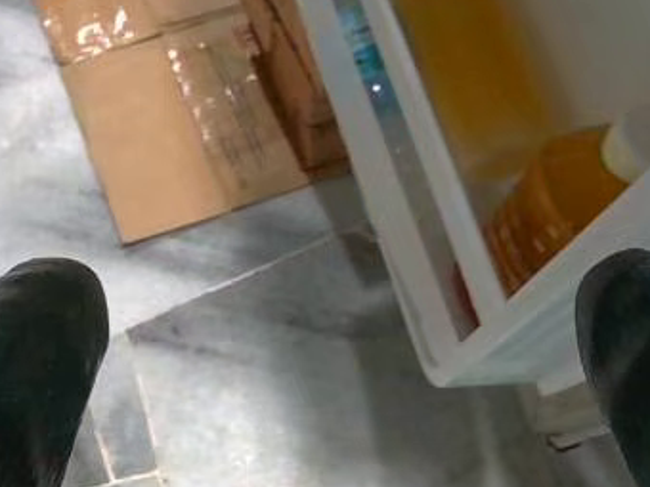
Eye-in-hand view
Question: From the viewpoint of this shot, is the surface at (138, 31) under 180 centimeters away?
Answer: yes

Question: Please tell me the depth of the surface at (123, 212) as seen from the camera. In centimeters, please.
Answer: about 78.0 centimeters

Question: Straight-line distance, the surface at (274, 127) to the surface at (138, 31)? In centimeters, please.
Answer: about 19.4 centimeters

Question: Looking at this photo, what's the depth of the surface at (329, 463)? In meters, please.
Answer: about 0.706 meters

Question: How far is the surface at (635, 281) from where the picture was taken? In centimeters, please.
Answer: about 9.1 centimeters

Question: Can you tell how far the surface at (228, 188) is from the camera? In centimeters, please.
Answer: about 80.1 centimeters

